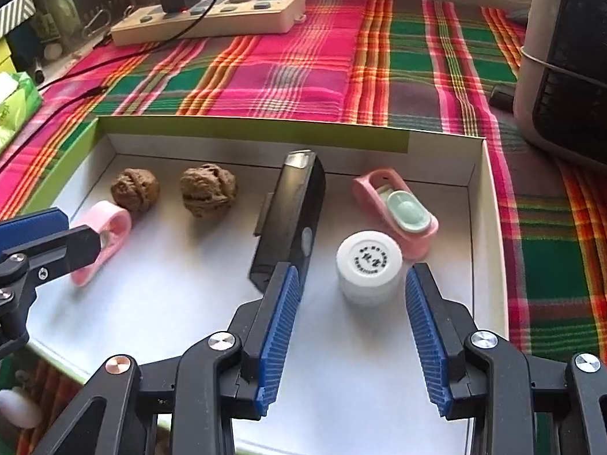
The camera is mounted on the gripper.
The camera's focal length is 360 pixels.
- object width the pink clip at (413, 240) (cm): 2
- the pink clip at (413, 240) observed depth (cm): 14
- the box at (352, 412) distance from lens (cm): 11
